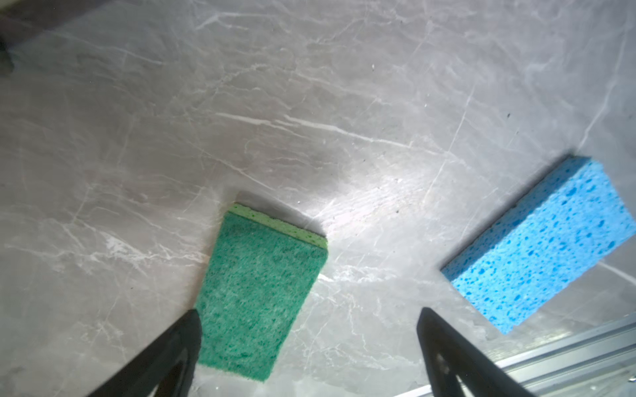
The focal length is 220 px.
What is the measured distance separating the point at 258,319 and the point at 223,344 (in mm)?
33

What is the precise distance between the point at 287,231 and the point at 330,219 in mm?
32

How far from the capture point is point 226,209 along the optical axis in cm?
15.0

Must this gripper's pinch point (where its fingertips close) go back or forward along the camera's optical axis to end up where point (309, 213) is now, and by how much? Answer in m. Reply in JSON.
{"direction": "forward", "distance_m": 0.060}

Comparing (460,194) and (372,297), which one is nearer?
(460,194)

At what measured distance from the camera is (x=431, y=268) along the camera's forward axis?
0.176m

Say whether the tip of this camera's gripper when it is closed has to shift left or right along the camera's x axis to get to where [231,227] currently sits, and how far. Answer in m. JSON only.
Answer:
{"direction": "left", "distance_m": 0.048}

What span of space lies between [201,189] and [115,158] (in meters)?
0.052

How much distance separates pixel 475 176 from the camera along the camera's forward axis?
156 millimetres

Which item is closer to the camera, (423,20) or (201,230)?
(423,20)

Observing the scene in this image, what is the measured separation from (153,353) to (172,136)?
0.108 meters

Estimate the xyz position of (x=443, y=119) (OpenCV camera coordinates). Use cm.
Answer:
(8.5, -4.5, 14.3)

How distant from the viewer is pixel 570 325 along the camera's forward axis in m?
0.206

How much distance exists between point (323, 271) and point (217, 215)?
0.087m

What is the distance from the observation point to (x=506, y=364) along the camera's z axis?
0.215 metres

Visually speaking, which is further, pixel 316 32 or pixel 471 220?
pixel 471 220

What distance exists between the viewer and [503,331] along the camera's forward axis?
0.181 m

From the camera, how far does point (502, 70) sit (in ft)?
0.448

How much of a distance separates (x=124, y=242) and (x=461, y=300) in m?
0.262

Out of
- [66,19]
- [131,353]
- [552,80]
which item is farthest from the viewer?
[131,353]

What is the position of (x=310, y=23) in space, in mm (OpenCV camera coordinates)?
(0, -88, 122)

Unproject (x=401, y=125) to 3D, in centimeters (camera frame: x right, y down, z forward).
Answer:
(5.8, -4.1, 14.2)

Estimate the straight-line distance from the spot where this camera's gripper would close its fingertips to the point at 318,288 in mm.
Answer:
82

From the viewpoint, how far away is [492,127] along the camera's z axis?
0.480 ft

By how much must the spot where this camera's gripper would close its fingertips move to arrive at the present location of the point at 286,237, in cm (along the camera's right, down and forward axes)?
(-1.6, -2.5, 4.5)

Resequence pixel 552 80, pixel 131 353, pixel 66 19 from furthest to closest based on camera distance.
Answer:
pixel 131 353 → pixel 552 80 → pixel 66 19

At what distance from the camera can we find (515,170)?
157mm
